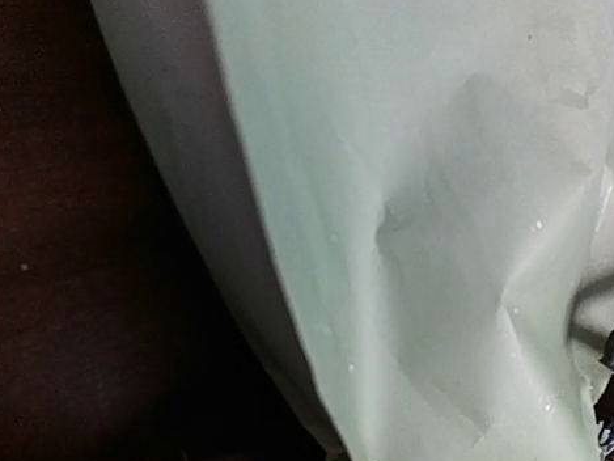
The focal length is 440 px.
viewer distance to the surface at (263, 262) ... 9 cm.
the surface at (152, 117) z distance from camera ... 8 cm.
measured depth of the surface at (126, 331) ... 8 cm.
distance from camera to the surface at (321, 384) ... 9 cm.
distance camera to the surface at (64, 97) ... 7 cm.
